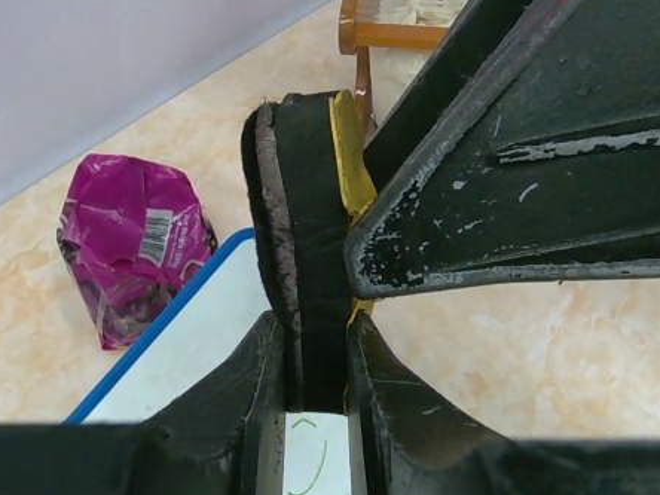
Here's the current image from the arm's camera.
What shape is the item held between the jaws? A roughly rectangular block
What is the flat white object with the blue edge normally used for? It looks like a whiteboard, which is used for writing and drawing with markers that can be wiped off.
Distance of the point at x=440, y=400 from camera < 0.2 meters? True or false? true
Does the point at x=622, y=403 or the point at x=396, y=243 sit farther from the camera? point at x=622, y=403
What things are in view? A black, grey and yellow block held in dark gripper jaws, a scuffed black part, a white board with a blue edge, a purple plastic package, and part of some wooden furniture on a beige floor.
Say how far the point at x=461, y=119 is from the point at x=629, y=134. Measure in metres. 0.027
